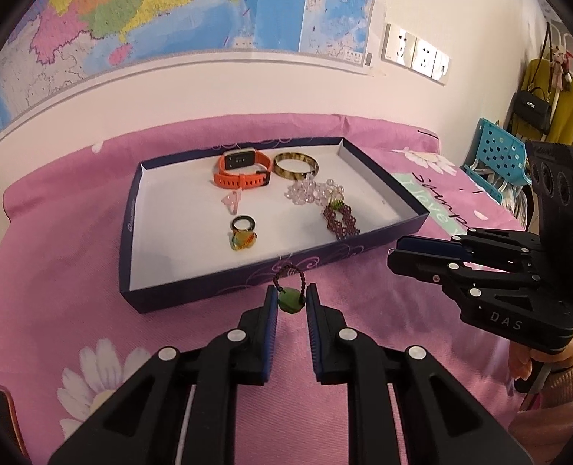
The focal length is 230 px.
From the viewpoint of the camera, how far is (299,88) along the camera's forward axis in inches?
13.20

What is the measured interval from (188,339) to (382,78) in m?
0.527

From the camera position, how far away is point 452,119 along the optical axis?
1.660ft

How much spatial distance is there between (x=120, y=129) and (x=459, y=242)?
444 mm

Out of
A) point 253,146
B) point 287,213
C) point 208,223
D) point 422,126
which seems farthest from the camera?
point 422,126

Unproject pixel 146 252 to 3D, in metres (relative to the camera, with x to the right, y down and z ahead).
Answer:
(-0.126, 0.018, 0.177)

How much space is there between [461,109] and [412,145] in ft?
0.954

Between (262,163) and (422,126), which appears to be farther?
(422,126)

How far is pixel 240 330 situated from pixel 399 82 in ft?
1.783

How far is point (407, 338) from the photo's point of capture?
0.489ft

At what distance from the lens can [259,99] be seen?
327 mm

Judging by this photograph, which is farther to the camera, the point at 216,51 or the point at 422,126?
the point at 422,126

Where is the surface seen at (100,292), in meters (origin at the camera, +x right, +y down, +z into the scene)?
(-0.161, 0.051, 0.143)

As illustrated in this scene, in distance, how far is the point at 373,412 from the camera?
42 mm

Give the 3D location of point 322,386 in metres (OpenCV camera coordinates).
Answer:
(0.023, 0.101, 0.123)

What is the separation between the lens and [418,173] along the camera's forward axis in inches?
14.05

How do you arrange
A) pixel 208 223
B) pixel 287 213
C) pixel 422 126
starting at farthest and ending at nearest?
pixel 422 126 > pixel 287 213 > pixel 208 223

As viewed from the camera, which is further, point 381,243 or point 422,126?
point 422,126

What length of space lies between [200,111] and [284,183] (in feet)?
0.624

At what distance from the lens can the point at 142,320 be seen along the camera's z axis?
13.7 cm

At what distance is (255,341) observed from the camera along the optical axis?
7.8 centimetres

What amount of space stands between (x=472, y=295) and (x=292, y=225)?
0.169 m

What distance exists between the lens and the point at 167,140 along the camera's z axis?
0.959 ft
